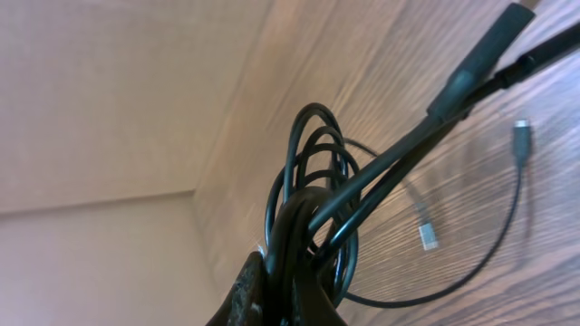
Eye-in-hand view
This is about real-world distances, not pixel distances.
[request] what is distance between pixel (451,305) and pixel (135,100)
[reply] 664 mm
[request] What's the camera's distance to pixel (451,305)?
[reply] 315 mm
[request] Check whether pixel (53,176) lies at a greater depth than pixel (135,100).
[reply] yes
[request] Can you measure pixel (53,176) to pixel (260,273)?
[reply] 887 mm
